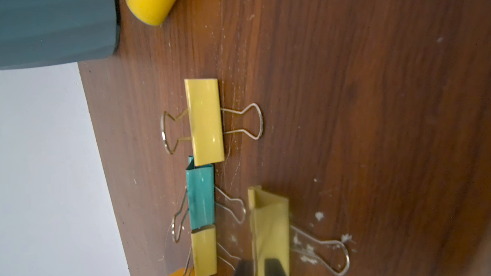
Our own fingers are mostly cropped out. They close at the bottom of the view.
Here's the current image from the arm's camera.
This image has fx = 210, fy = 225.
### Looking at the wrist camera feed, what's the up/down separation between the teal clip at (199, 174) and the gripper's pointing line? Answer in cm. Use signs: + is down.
-0.4

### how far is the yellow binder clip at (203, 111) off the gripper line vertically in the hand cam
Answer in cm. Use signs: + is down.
-5.1

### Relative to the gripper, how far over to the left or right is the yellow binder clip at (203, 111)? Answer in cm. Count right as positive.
-2.9

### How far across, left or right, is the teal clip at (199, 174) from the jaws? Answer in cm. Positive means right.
-3.8

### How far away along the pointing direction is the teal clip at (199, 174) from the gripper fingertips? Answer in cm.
7.2

